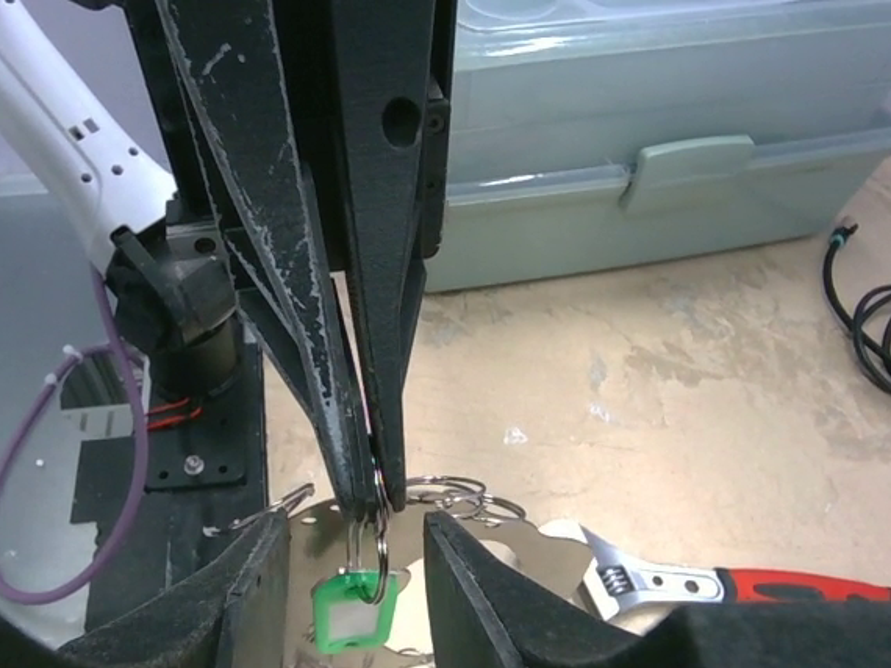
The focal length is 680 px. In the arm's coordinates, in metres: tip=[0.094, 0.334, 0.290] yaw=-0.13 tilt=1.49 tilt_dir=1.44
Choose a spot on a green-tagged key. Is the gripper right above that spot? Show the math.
Green-tagged key: at (350, 624)
Going straight down, the gripper lands at: (357, 504)
Gap right in the picture ≈ -0.002 m
Gap up in the picture ≈ -0.014 m
Picture right, in the arm's axes = (cos(yaw), sin(yaw)) = (cos(-0.13), sin(-0.13)) = (0.992, -0.130)
Picture up, in the arm's axes = (-sin(yaw), cos(yaw)) = (0.130, 0.992)
Move = gap right * picture right + gap up * picture up = -0.002 * (0.992, -0.130) + (-0.014) * (0.130, 0.992) = (-0.004, -0.014) m
Goal = tip + move = (0.094, 0.334) + (-0.004, -0.014) = (0.090, 0.320) m
Distance to move = sqrt((-0.004)^2 + (-0.014)^2) = 0.015 m
Lined up (within 0.02 m)? 0.015 < 0.02, so yes
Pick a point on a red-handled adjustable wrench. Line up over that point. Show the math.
Red-handled adjustable wrench: at (632, 582)
Going straight down, the gripper lands at: (357, 504)
Gap right in the picture ≈ 0.164 m
Gap up in the picture ≈ 0.091 m, ignoring height (the point only appears below the landing spot because of the viewpoint)
Picture right, in the arm's axes = (cos(yaw), sin(yaw)) = (cos(-0.13), sin(-0.13)) = (0.992, -0.130)
Picture up, in the arm's axes = (-sin(yaw), cos(yaw)) = (0.130, 0.992)
Move = gap right * picture right + gap up * picture up = 0.164 * (0.992, -0.130) + 0.091 * (0.130, 0.992) = (0.175, 0.069) m
Goal = tip + move = (0.094, 0.334) + (0.175, 0.069) = (0.269, 0.403) m
Distance to move = sqrt(0.175^2 + 0.069^2) = 0.188 m
Lined up before the move (within 0.02 m)? 0.188 >= 0.02, so no
